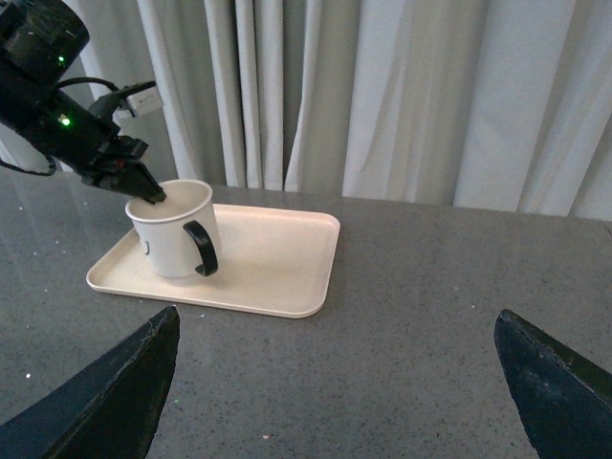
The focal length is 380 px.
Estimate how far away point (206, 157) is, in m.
0.71
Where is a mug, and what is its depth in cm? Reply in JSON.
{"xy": [177, 229], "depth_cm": 41.2}
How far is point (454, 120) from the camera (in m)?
0.59
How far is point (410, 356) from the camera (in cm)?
37.9
